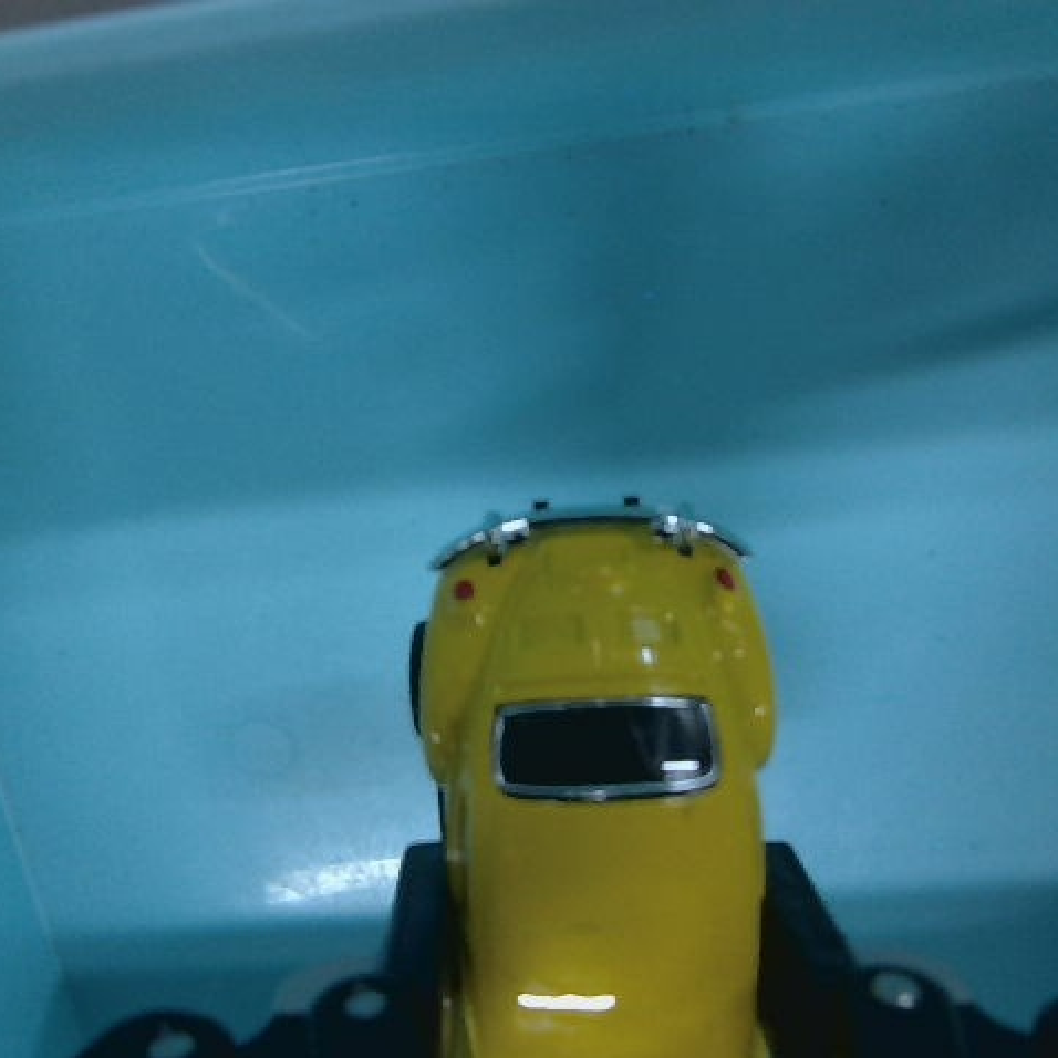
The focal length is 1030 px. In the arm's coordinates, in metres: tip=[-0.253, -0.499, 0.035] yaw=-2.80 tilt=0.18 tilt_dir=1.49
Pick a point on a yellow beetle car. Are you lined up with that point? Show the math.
Yellow beetle car: at (594, 676)
Where the gripper would land: (599, 736)
Gap right in the picture ≈ 0.001 m
Gap up in the picture ≈ 0.046 m
Picture right, in the arm's axes = (cos(yaw), sin(yaw)) = (cos(-2.80), sin(-2.80)) = (-0.942, -0.335)
Picture up, in the arm's axes = (-sin(yaw), cos(yaw)) = (0.335, -0.942)
Move = gap right * picture right + gap up * picture up = 0.001 * (-0.942, -0.335) + 0.046 * (0.335, -0.942) = (0.014, -0.044) m
Target = tip + move = (-0.253, -0.499) + (0.014, -0.044) = (-0.239, -0.543) m
Distance to move = sqrt(0.014^2 + (-0.044)^2) = 0.046 m
Lined up (within 0.02 m)? 0.046 >= 0.02, so no
